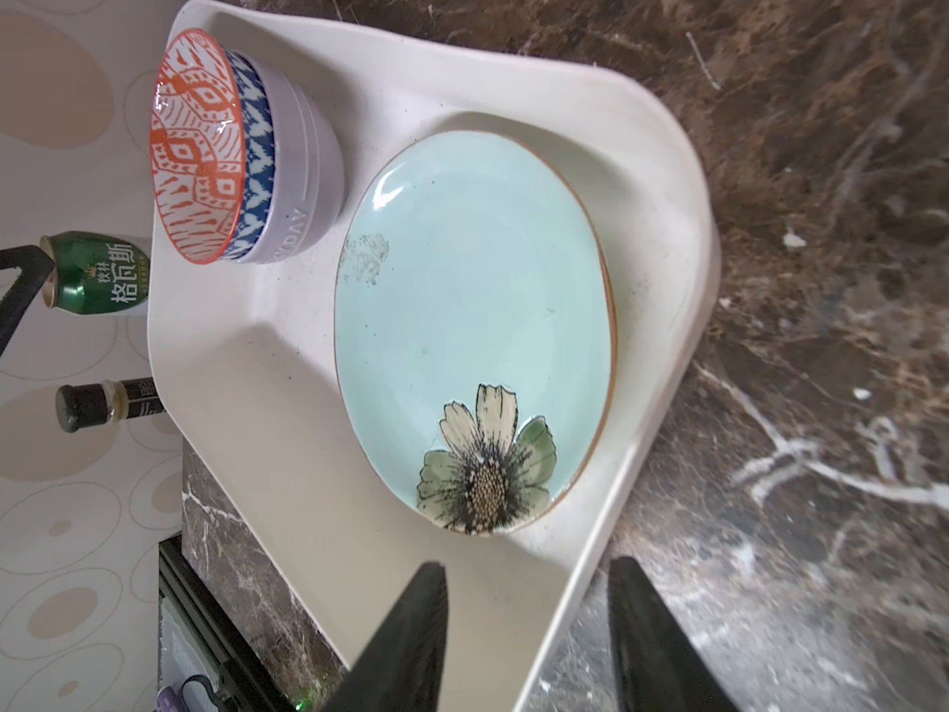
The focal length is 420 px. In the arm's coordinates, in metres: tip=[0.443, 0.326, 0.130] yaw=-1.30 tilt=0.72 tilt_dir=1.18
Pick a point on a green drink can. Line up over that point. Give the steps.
Green drink can: pixel (104, 274)
Spot straight below the gripper: (667, 451)
Error right in the picture ≈ -0.420 m
Error up in the picture ≈ 0.092 m
Picture right, in the arm's axes = (cos(yaw), sin(yaw)) = (cos(-1.30), sin(-1.30)) = (0.267, -0.964)
Picture up, in the arm's axes = (-sin(yaw), cos(yaw)) = (0.964, 0.267)
Move = error right * picture right + error up * picture up = -0.420 * (0.267, -0.964) + 0.092 * (0.964, 0.267) = (-0.023, 0.429) m
Target = tip + move = (0.443, 0.326) + (-0.023, 0.429) = (0.420, 0.755) m
Distance to move = sqrt((-0.023)^2 + 0.429^2) = 0.430 m
Lined up before the move (within 0.02 m)? 0.430 >= 0.02, so no
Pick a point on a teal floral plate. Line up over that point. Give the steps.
Teal floral plate: pixel (475, 323)
Spot straight below the gripper: (667, 451)
Error right in the picture ≈ -0.108 m
Error up in the picture ≈ 0.054 m
Picture right, in the arm's axes = (cos(yaw), sin(yaw)) = (cos(-1.30), sin(-1.30)) = (0.267, -0.964)
Picture up, in the arm's axes = (-sin(yaw), cos(yaw)) = (0.964, 0.267)
Move = error right * picture right + error up * picture up = -0.108 * (0.267, -0.964) + 0.054 * (0.964, 0.267) = (0.023, 0.119) m
Target = tip + move = (0.443, 0.326) + (0.023, 0.119) = (0.466, 0.445) m
Distance to move = sqrt(0.023^2 + 0.119^2) = 0.121 m
Lined up before the move (within 0.02 m)? 0.121 >= 0.02, so no
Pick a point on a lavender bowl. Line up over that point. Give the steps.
Lavender bowl: pixel (307, 167)
Spot straight below the gripper: (667, 451)
Error right in the picture ≈ -0.189 m
Error up in the picture ≈ 0.138 m
Picture right, in the arm's axes = (cos(yaw), sin(yaw)) = (cos(-1.30), sin(-1.30)) = (0.267, -0.964)
Picture up, in the arm's axes = (-sin(yaw), cos(yaw)) = (0.964, 0.267)
Move = error right * picture right + error up * picture up = -0.189 * (0.267, -0.964) + 0.138 * (0.964, 0.267) = (0.083, 0.219) m
Target = tip + move = (0.443, 0.326) + (0.083, 0.219) = (0.526, 0.545) m
Distance to move = sqrt(0.083^2 + 0.219^2) = 0.234 m
Lined up before the move (within 0.02 m)? 0.234 >= 0.02, so no
